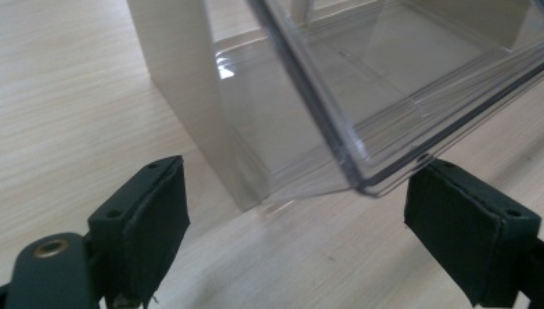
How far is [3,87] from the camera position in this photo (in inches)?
7.62

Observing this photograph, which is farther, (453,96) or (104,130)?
(453,96)

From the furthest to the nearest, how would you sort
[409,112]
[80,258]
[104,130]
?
[409,112], [104,130], [80,258]

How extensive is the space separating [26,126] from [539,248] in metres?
0.235

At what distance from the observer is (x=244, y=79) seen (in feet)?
0.695

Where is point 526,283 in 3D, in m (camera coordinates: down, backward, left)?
(0.028, -0.066, -0.055)

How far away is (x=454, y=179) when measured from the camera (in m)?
0.079

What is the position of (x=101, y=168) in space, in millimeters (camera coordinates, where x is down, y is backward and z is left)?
(8, -162, 93)

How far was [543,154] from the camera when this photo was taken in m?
0.192

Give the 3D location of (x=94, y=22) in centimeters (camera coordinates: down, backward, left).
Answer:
(-10.9, -24.6, 14.7)

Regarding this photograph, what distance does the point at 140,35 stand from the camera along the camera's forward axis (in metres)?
0.180

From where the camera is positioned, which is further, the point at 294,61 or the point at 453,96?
the point at 453,96

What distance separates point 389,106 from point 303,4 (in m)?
0.116

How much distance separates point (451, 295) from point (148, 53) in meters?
0.206

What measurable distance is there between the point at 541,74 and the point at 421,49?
0.503ft

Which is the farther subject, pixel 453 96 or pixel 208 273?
pixel 453 96

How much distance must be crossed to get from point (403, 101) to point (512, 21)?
0.134m

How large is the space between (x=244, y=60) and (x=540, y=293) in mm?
206

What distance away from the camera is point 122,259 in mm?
64

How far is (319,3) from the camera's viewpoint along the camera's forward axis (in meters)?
0.274

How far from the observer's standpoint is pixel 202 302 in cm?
12.6

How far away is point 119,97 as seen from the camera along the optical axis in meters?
0.195

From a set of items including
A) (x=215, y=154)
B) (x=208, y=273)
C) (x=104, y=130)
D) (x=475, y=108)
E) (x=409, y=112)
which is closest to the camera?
(x=475, y=108)
